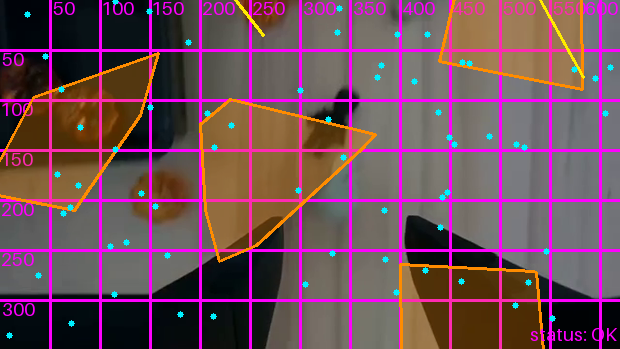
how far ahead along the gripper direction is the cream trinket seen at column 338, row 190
The cream trinket seen at column 338, row 190 is 4.7 centimetres ahead.

